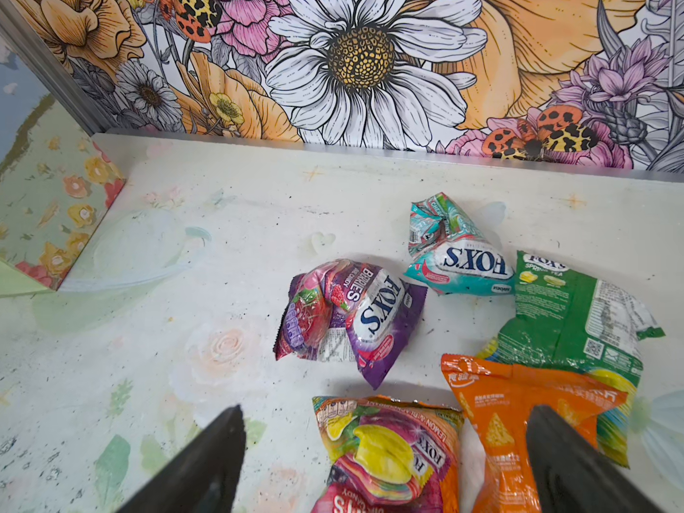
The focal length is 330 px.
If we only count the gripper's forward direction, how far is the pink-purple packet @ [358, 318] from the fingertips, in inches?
6.7 inches
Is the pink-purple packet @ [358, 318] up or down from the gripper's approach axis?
down
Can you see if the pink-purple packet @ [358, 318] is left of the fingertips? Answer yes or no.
yes
